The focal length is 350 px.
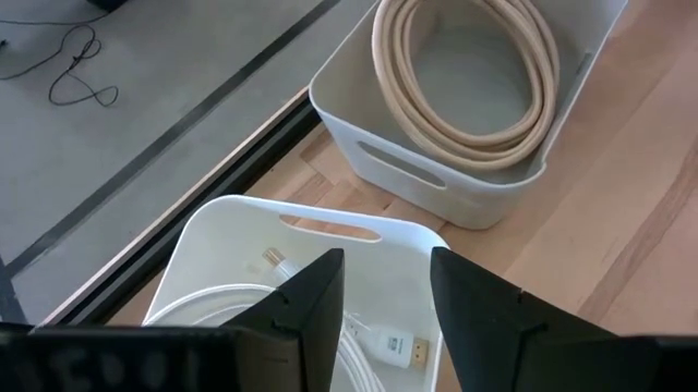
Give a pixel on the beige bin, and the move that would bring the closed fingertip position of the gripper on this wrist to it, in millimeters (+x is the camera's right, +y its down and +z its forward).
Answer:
(437,173), offset (36, -33, 79)

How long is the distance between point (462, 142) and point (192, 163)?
1.392 metres

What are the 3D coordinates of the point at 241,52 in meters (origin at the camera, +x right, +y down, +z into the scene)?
(-0.533, -0.711, 1.696)

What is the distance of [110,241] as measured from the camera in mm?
1321

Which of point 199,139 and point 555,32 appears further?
point 199,139

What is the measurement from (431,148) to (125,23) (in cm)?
235.6

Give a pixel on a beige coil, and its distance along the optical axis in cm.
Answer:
[469, 75], 29.6 cm

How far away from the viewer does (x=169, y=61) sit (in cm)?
173.7

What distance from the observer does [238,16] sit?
1.827m

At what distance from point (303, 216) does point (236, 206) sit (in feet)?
0.129

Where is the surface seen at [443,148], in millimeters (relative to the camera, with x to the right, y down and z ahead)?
(61, -35, 237)

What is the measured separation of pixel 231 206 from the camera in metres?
0.198

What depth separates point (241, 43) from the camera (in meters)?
1.730

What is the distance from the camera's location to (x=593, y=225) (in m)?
0.229

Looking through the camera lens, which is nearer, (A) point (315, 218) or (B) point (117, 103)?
(A) point (315, 218)

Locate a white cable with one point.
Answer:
[398,347]

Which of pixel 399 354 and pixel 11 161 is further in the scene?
pixel 11 161

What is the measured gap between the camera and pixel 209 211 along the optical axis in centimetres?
19.5

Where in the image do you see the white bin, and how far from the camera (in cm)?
(218, 235), 20.0 cm

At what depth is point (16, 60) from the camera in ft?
6.312

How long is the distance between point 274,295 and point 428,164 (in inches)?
5.16
